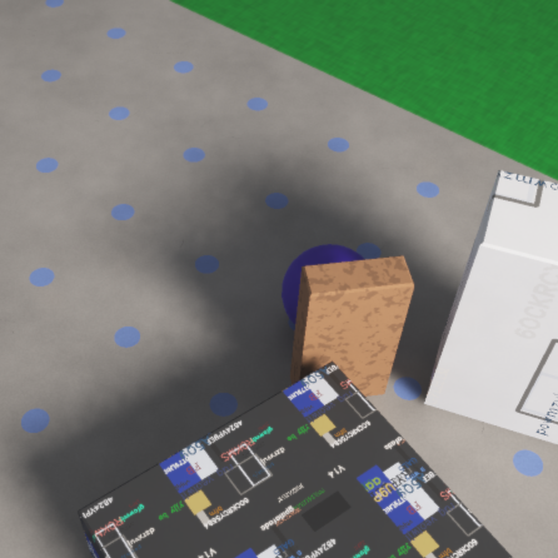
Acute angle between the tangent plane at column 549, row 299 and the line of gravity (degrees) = 0
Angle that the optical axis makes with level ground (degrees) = 50
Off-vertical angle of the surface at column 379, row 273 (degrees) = 90
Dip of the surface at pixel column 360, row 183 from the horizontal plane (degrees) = 0
